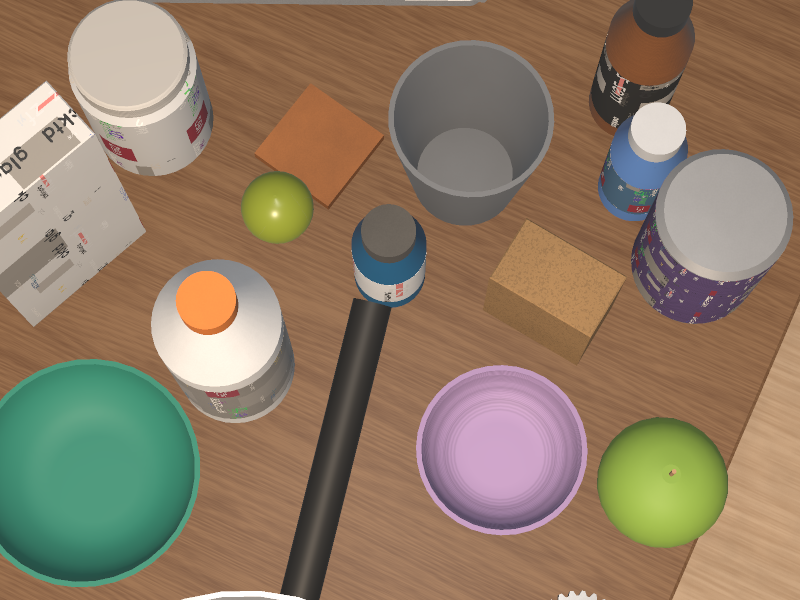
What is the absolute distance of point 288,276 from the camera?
1.030m

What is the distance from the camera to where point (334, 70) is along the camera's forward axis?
106.0 cm

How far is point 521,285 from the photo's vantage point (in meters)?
0.947

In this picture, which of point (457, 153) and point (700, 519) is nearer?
point (700, 519)

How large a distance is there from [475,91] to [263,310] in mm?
203

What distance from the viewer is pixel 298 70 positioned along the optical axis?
41.74 inches

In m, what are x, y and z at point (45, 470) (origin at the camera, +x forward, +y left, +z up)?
(0.998, 0.205, -0.099)

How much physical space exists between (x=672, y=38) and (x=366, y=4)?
224mm

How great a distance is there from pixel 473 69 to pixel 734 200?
16.7 centimetres

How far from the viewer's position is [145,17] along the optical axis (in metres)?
0.946

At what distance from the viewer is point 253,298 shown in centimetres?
89.1

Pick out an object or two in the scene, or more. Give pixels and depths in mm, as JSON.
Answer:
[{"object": "bottle", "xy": [224, 340], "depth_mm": 877}]

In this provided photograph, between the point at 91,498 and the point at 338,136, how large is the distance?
0.259 m

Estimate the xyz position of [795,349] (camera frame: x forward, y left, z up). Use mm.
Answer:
(1869, -428, -54)

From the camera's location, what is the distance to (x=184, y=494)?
0.979 metres

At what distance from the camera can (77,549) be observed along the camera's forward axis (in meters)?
0.984

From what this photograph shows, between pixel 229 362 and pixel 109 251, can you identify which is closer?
pixel 229 362
